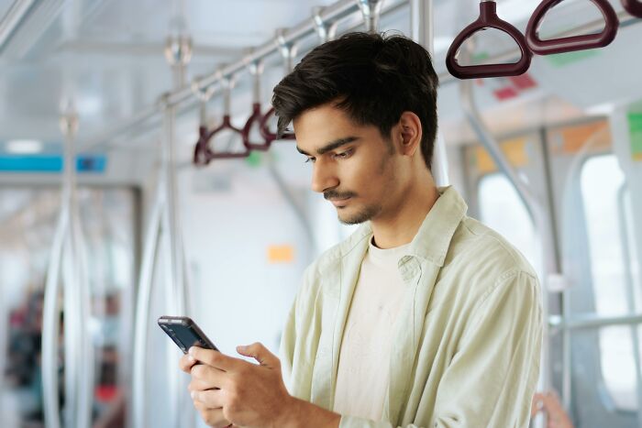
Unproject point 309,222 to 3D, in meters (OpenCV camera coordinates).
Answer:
(-0.10, 0.07, 7.27)

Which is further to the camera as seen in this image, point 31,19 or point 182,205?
point 182,205

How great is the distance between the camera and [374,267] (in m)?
1.68

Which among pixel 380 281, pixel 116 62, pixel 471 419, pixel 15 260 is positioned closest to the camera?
pixel 471 419

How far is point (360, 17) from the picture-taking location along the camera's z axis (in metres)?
3.32

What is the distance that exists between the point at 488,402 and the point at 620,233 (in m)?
3.48

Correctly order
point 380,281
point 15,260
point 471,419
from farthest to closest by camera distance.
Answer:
point 15,260 → point 380,281 → point 471,419

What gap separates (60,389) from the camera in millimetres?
7492

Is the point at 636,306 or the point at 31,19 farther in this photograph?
the point at 636,306

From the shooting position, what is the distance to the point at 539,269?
3.53 meters

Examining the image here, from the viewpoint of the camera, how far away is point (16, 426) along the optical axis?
21.6 ft

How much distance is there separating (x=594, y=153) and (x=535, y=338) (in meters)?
3.53

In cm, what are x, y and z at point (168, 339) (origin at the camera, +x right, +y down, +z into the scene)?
(-120, 99, 669)

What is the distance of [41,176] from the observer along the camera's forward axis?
6.52 metres

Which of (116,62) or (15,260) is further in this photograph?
(15,260)

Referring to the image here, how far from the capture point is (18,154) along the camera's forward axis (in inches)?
255

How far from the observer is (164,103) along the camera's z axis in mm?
3102

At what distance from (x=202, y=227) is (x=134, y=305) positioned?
853mm

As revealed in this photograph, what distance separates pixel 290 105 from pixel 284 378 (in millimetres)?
643

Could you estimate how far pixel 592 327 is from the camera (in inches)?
185

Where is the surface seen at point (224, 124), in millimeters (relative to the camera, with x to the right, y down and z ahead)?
(-313, -290, 2758)

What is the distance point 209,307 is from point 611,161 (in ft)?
12.1

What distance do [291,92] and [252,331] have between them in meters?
5.76
